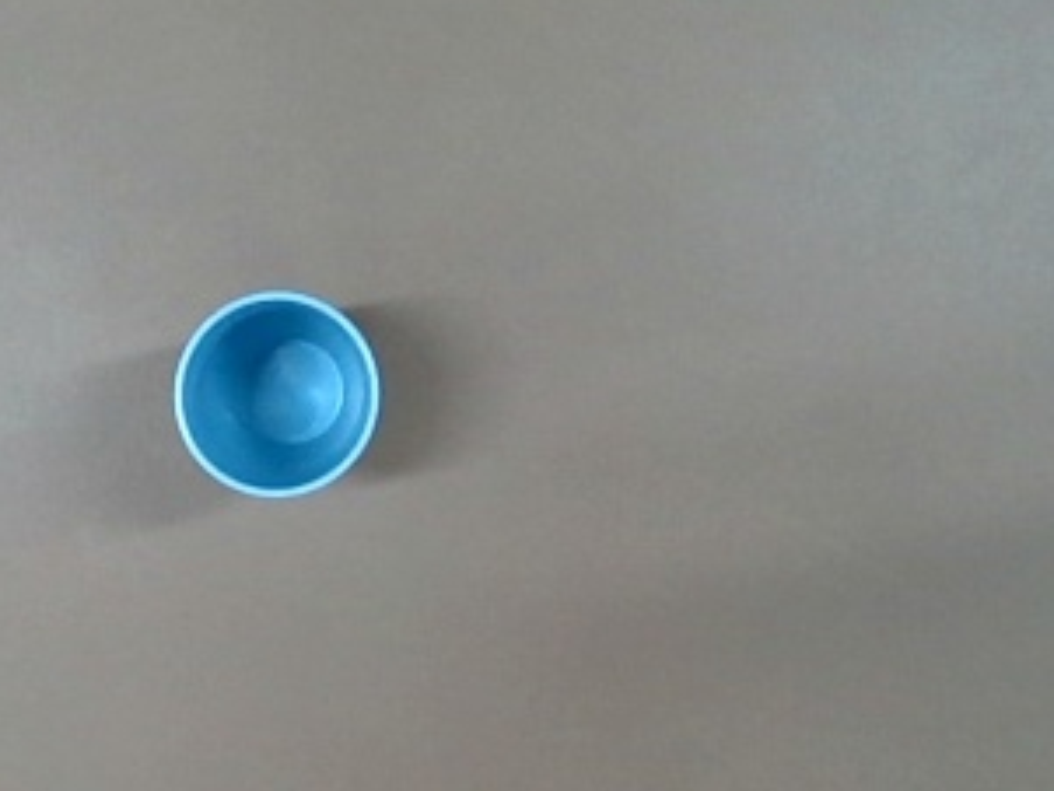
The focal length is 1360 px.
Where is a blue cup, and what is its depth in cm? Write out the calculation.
Pixel: (278, 390)
Edge pixels: (176, 393), (379, 393)
Size in pixels = 379 − 176 = 203 px
Real size ≈ 8.3 cm
Depth = focal length × real size ÷ size in pixels = 1360 × 8.3 ÷ 203 = 55.6 cm
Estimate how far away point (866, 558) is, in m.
0.619
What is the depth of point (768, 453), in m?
0.614
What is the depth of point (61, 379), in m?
0.615
